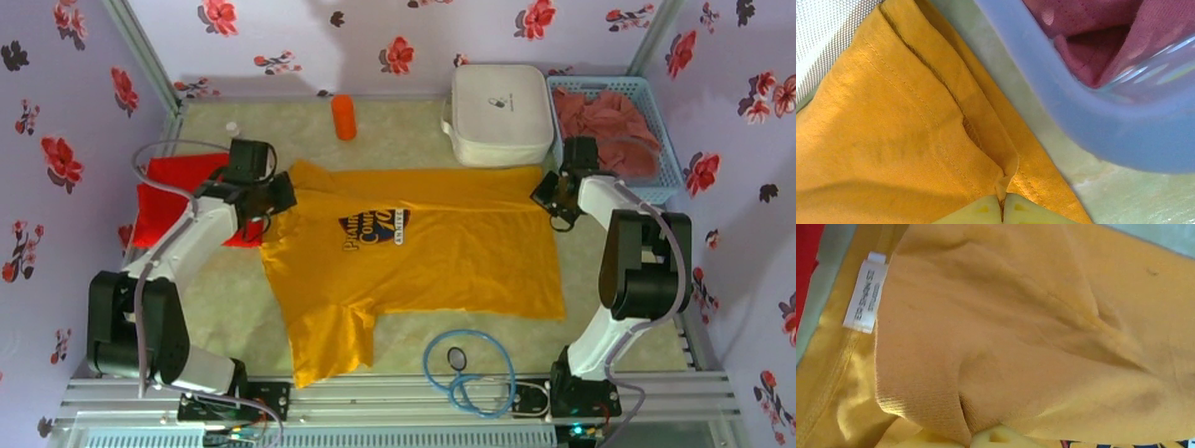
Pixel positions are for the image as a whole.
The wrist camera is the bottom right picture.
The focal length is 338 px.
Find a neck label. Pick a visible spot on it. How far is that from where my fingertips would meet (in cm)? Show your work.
Where the fingertips would meet: at (967, 419), depth ≈ 9.5 cm
Neck label: at (865, 293), depth ≈ 19.8 cm
Forward = object depth − fingertip depth = 19.8 − 9.5 = 10.3 cm
Right of the fingertips ≈ -5.9 cm
Down from the fingertips ≈ -4.2 cm
Straight-line distance = √(forward² + right² + down²) = √(10.3² + (-5.9)² + (-4.2)²) = 12.6 cm
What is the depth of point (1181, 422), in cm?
23.2
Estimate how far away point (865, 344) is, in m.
0.194
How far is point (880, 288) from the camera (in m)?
0.198
